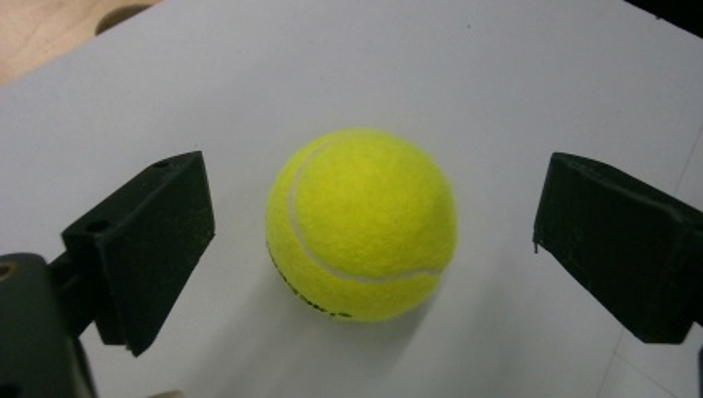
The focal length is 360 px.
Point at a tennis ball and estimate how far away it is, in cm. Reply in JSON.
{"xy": [362, 213], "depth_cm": 9.8}
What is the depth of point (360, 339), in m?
0.142
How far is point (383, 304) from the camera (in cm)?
10.7
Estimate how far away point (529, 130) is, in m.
0.202
